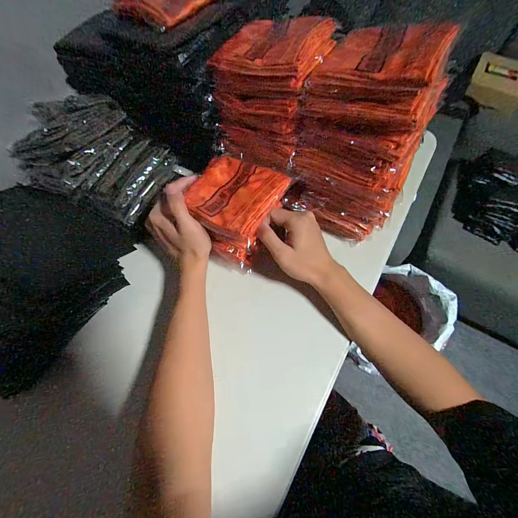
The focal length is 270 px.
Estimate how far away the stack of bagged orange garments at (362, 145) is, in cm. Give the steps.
Endpoints: (431, 23), (335, 236)
True size ≈ 32.0 cm
Size in the image = √((431 − 335)² + (236 − 23)²) = 234 px
Depth = focal length × true size ÷ size in the image = 270 × 32.0 ÷ 234 = 36.9 cm
